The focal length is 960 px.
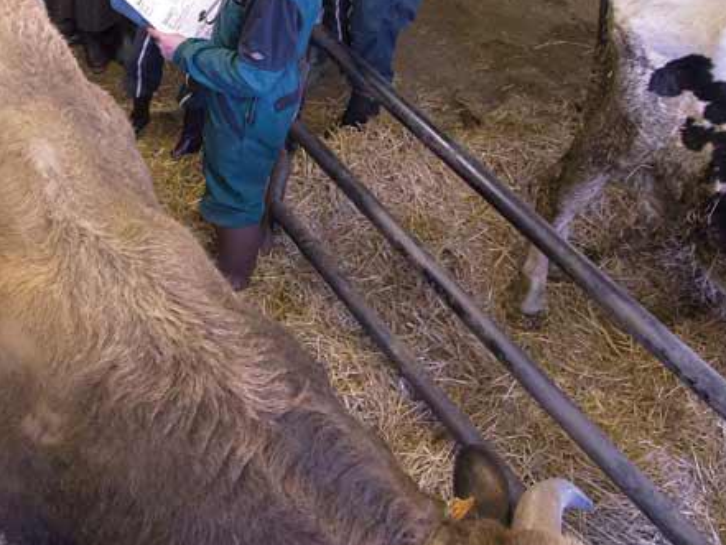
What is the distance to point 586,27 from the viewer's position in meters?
8.11

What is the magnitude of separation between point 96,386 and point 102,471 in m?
0.21

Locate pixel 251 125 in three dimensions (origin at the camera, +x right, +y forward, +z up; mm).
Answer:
(-461, 3915, 594)

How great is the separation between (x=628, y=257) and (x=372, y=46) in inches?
67.1

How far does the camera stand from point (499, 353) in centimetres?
364

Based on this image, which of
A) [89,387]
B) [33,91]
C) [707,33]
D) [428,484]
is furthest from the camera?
[707,33]

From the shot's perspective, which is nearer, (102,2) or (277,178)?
(277,178)

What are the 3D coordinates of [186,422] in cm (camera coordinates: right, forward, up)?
(-43, 233, -37)

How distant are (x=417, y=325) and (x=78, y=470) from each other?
253 cm

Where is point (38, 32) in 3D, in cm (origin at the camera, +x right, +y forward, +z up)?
(-117, 331, 88)

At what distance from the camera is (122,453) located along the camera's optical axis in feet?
7.65

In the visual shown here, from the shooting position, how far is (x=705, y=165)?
15.9 feet

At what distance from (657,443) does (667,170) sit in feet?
4.17

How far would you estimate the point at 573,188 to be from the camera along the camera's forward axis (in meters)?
5.29

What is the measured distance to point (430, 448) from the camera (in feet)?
13.4

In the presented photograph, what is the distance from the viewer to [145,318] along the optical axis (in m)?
2.42

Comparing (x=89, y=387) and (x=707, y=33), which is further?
(x=707, y=33)

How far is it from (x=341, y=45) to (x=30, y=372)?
235 cm

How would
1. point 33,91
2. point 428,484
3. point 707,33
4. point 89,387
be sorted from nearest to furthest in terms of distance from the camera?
point 89,387 → point 33,91 → point 428,484 → point 707,33

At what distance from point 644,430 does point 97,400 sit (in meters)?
2.86

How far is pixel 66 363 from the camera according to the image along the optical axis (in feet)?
7.73

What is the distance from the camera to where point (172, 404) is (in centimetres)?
234

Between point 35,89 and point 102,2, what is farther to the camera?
point 102,2
